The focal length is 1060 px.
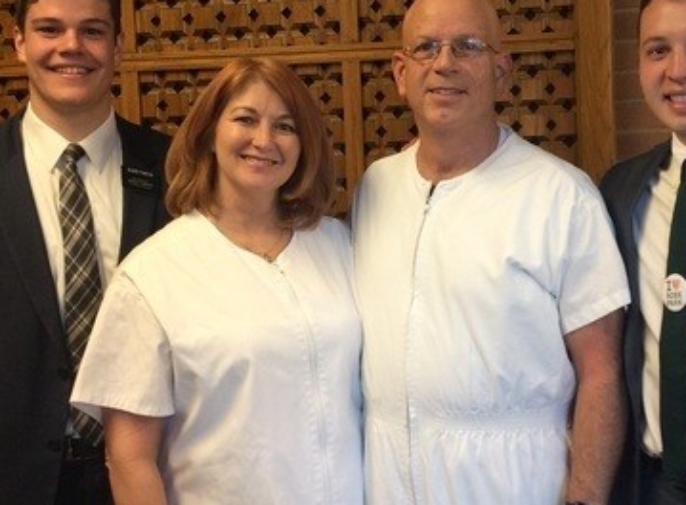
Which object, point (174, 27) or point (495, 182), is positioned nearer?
point (495, 182)

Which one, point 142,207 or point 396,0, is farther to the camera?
point 396,0

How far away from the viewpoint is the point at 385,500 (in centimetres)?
188

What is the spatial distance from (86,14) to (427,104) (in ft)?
2.31

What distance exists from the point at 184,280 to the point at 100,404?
25 centimetres

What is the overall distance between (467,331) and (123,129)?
85 cm

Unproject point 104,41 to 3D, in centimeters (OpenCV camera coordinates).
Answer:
(-47, -42, 213)

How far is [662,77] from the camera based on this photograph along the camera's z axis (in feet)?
5.86

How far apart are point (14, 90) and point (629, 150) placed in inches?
62.2

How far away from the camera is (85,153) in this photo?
210 centimetres

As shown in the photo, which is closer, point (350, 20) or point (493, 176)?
point (493, 176)

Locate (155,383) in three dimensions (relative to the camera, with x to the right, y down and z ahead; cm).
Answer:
(-31, 22, 180)

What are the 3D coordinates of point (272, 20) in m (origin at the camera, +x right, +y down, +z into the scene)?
(-0.18, -0.58, 2.65)

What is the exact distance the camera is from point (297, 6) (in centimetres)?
263

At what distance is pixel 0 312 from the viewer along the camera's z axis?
2.02m

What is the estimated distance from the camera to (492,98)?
1960 millimetres

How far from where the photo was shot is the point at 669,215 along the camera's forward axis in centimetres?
185

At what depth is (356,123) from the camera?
2.62 meters

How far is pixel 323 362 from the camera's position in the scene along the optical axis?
6.03 feet

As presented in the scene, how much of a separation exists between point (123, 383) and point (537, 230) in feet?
2.48

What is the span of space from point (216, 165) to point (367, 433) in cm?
55
